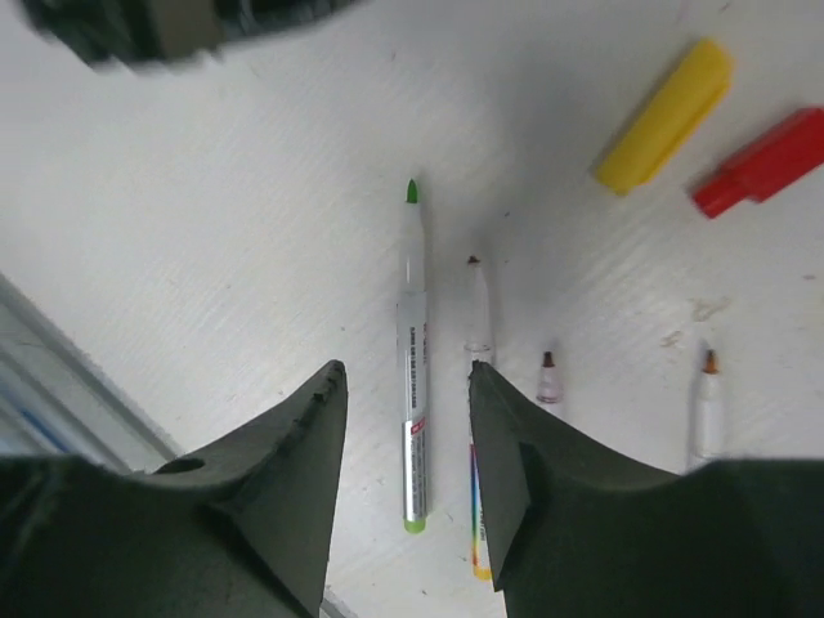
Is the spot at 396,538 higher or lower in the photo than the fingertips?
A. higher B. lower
B

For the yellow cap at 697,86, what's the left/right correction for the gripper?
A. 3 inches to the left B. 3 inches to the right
B

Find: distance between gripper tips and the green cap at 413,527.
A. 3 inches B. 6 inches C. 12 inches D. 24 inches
A

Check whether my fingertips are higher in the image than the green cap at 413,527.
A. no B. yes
B

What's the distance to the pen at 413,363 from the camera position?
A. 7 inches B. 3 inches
A

